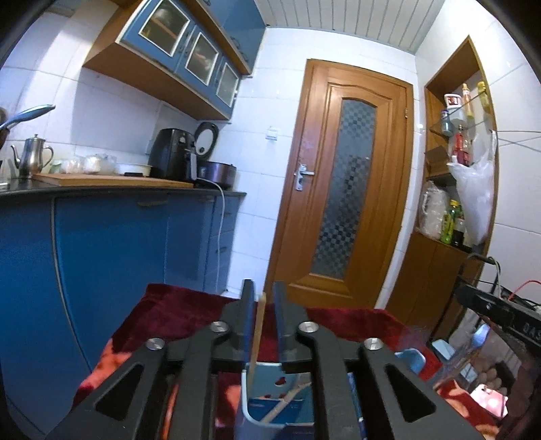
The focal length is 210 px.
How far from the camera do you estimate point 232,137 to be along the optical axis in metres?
1.43

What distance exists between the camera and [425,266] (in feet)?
2.81

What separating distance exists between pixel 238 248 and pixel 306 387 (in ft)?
4.66

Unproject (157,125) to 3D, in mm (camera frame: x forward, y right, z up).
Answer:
(1069, -688, 670)

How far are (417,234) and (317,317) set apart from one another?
40.99 inches

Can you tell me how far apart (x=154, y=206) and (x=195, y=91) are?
29.08 inches

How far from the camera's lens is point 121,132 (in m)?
0.84

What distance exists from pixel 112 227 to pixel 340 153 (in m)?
1.33

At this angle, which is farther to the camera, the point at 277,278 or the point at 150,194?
the point at 277,278

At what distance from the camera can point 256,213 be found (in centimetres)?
148.3

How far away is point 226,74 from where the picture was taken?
111.7 cm

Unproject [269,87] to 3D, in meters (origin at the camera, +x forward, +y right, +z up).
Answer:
(1.312, 0.026, 1.085)

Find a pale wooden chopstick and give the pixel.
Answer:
(257, 332)

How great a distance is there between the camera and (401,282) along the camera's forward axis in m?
1.09

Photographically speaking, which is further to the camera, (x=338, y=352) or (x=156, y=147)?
(x=156, y=147)

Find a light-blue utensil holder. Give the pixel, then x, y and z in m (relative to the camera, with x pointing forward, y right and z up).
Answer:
(271,403), at (0.150, 0.005, -0.164)

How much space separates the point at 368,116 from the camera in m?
1.18

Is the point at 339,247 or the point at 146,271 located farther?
the point at 339,247

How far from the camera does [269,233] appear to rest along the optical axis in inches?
58.30
